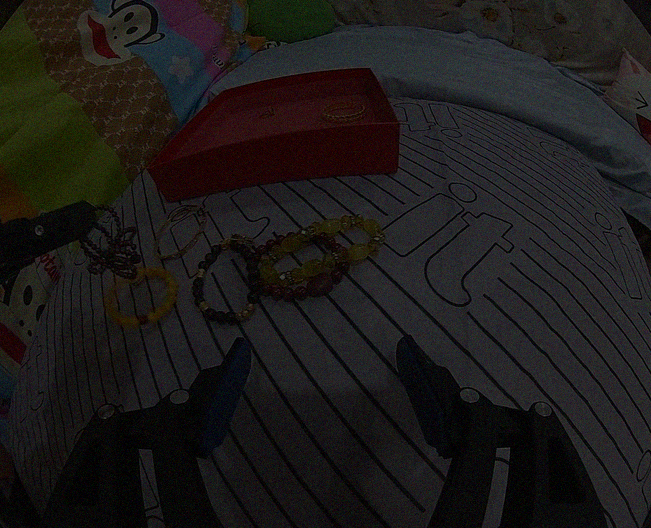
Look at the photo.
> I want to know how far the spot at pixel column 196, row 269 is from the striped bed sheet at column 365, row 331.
around 13.5 cm
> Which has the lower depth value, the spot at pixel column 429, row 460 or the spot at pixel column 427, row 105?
the spot at pixel column 429, row 460
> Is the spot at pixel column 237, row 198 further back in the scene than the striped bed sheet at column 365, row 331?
yes
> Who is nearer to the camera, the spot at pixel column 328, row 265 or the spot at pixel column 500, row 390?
the spot at pixel column 500, row 390
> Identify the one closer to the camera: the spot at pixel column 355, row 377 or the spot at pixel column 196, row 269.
the spot at pixel column 355, row 377
